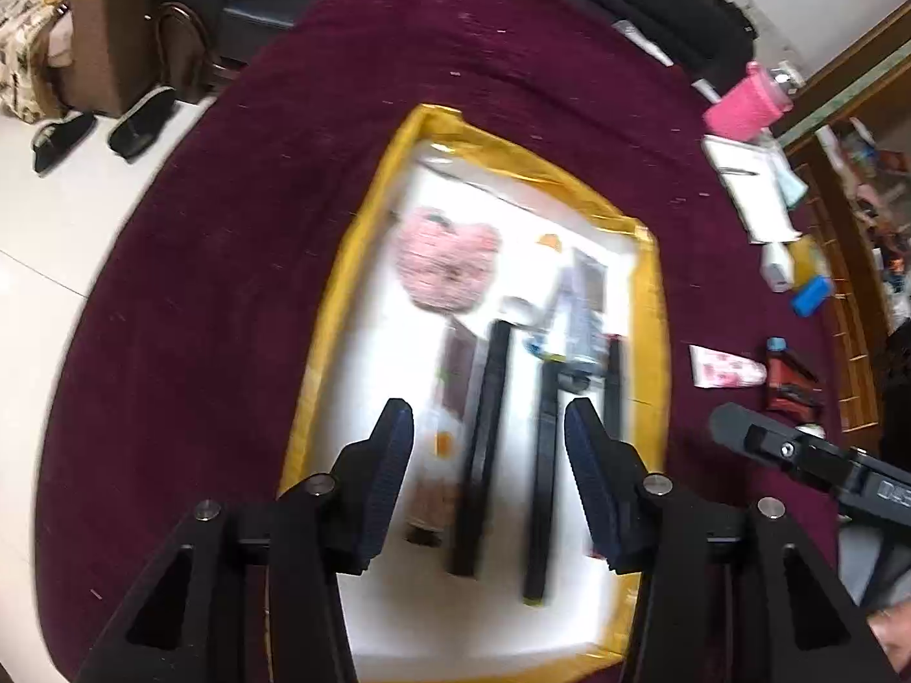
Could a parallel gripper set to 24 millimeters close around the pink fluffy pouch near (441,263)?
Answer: Nope
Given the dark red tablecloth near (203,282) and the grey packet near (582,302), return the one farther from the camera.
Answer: grey packet
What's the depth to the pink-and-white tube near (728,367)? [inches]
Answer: 12
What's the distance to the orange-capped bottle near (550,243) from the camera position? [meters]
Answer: 0.24
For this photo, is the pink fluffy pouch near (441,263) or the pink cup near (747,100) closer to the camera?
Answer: pink fluffy pouch
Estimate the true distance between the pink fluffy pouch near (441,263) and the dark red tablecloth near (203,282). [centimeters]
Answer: 12
